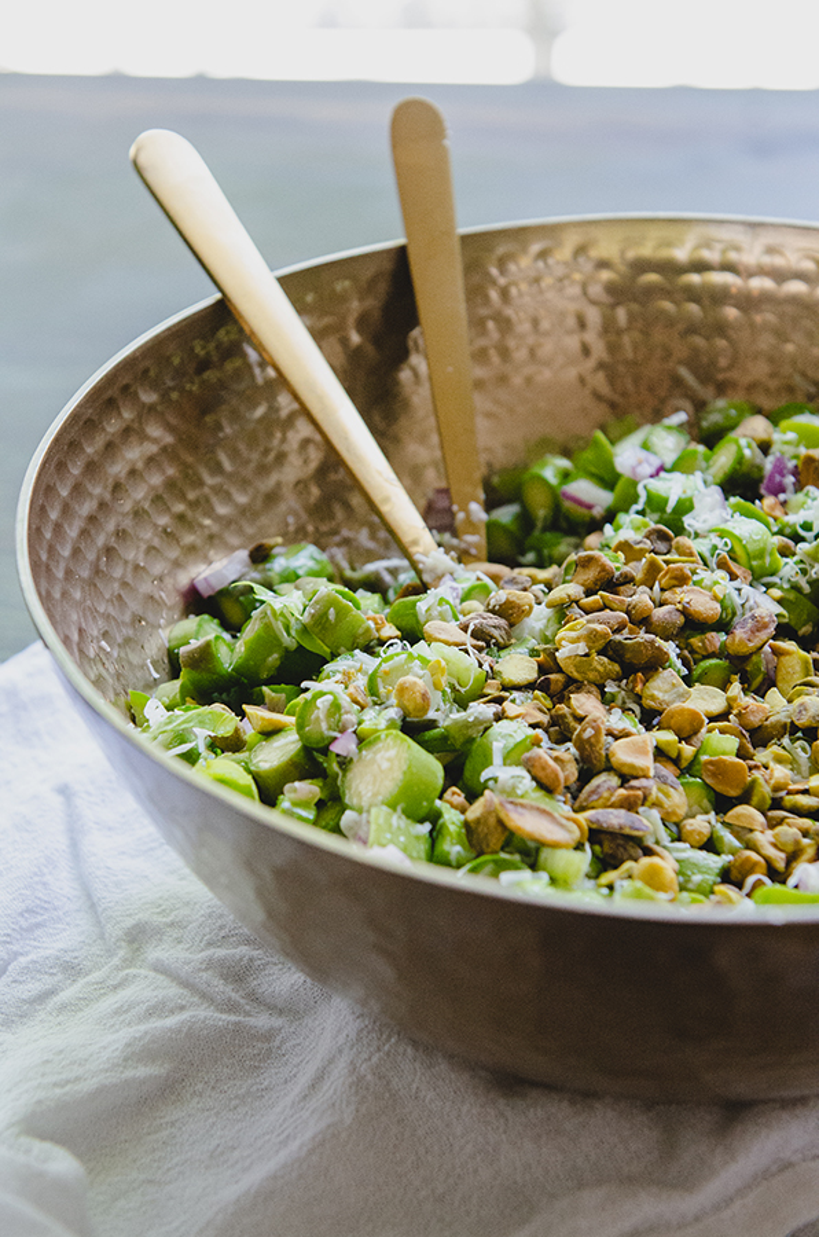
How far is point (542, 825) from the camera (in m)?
0.494
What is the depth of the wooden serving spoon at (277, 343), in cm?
60.9
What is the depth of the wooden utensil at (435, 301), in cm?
64.6
